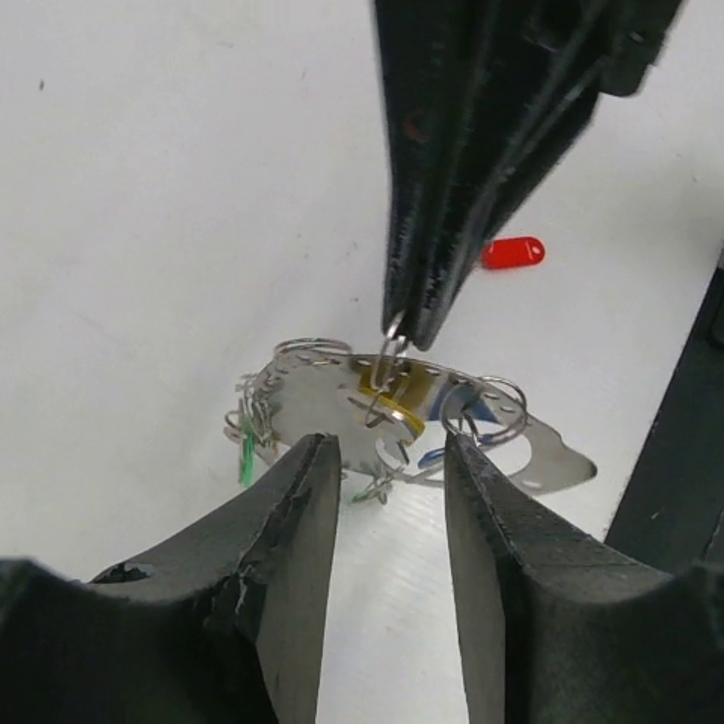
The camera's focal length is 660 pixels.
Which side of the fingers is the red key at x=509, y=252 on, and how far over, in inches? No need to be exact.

Right by 3 inches.

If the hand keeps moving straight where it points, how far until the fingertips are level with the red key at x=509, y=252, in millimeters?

261 millimeters.

